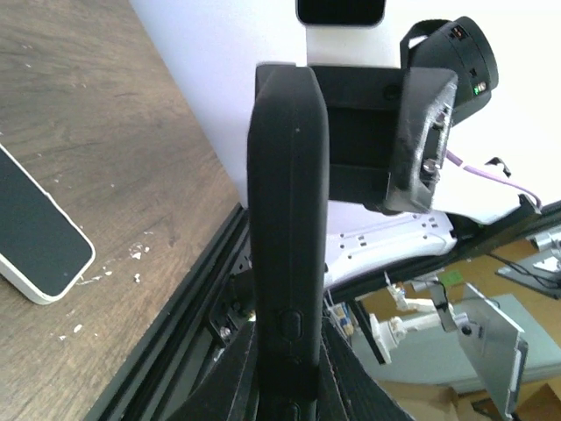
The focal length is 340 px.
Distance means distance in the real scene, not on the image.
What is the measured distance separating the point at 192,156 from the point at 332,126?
1.574ft

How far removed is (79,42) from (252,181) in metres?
0.519

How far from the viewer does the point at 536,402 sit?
309.2cm

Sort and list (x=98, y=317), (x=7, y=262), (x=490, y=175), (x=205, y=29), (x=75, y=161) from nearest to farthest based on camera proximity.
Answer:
(x=7, y=262), (x=98, y=317), (x=75, y=161), (x=490, y=175), (x=205, y=29)

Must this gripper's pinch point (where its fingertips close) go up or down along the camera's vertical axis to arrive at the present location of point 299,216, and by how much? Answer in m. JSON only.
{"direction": "up", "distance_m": 0.034}

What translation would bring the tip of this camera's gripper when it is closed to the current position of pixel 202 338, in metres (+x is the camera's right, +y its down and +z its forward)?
(-0.102, 0.122, 0.332)

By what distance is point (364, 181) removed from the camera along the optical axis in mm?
181

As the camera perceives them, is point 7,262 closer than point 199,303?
Yes

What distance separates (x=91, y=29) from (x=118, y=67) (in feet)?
0.189

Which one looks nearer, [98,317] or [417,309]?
[98,317]

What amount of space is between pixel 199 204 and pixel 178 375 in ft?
0.913

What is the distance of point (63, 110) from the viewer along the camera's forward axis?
372 mm

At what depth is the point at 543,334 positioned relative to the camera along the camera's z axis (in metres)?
3.133

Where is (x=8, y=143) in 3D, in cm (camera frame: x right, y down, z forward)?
(-24.0, -6.1, 29.6)

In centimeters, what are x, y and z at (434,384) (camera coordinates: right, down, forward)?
(147.6, 168.0, 334.1)

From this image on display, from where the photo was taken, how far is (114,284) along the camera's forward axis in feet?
1.113

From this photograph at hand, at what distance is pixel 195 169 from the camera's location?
607 millimetres

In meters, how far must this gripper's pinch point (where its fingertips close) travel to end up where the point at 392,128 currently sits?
0.126

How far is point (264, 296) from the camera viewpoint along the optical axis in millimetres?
64

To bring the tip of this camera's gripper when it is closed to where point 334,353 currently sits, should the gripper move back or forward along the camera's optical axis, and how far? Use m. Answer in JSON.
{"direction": "back", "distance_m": 0.026}

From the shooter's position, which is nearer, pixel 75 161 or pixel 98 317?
pixel 98 317

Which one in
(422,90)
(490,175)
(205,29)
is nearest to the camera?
(422,90)

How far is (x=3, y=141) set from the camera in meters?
0.293

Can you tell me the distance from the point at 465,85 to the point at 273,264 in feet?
0.745

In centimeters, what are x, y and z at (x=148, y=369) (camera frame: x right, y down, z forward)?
(-13.3, 15.4, 33.5)

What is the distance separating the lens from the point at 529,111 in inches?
26.89

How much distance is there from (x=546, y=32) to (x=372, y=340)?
1133 mm
